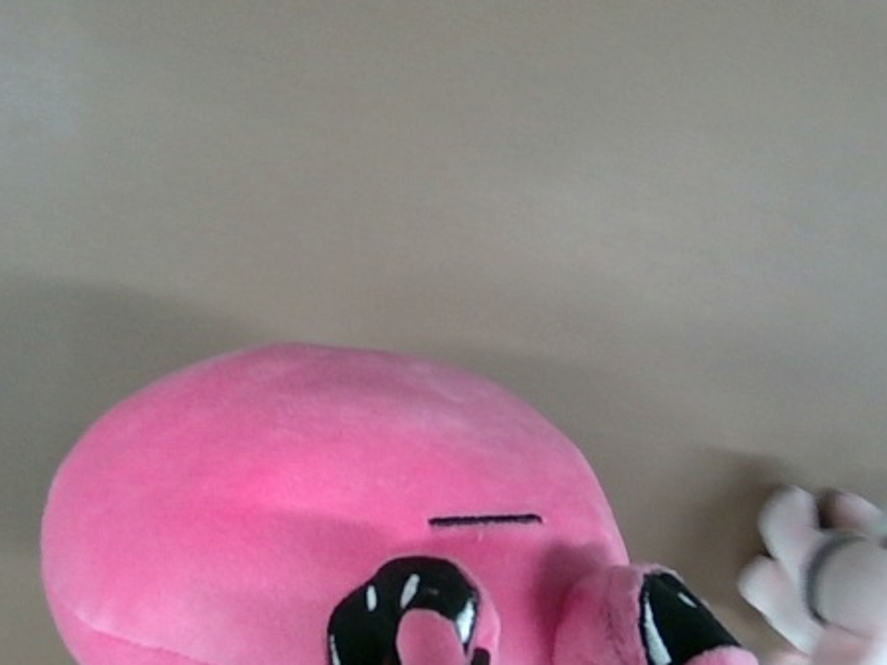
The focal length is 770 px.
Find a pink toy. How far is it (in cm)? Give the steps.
Pixel: (286, 515)
Endpoints: (45, 541), (674, 575)
Size in pixels = √((674 - 45)² + (575 - 541)²) = 630 px
Actual size ≈ 15.0 cm
Distance from the camera = focal length · actual size / size in pixels = 770 · 15.0 / 630 = 18.3 cm
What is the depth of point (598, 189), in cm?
46.5
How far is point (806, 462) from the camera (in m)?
0.562
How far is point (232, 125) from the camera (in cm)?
40.6
